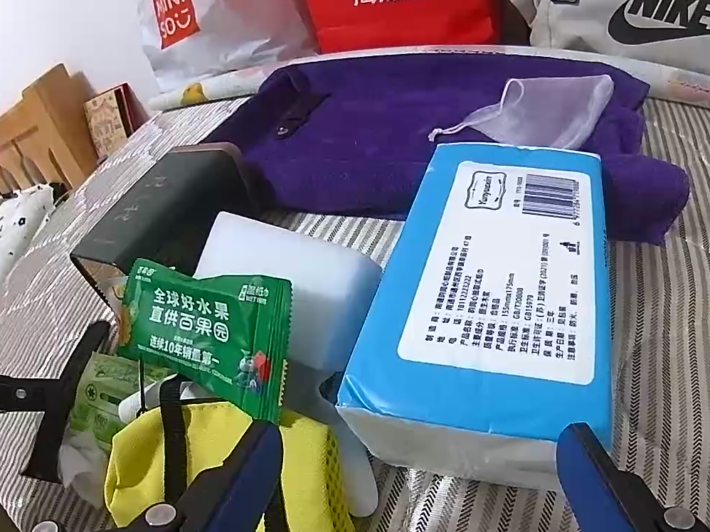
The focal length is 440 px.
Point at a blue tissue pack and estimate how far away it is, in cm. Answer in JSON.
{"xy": [480, 353], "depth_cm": 13.9}
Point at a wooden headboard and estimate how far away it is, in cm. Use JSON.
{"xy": [61, 148], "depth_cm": 72.9}
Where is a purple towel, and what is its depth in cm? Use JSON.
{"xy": [334, 135], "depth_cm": 35.7}
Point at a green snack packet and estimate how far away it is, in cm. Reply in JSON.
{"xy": [109, 379], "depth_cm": 19.8}
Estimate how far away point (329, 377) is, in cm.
17.5
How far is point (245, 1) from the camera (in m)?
0.41
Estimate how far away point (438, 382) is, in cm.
13.5
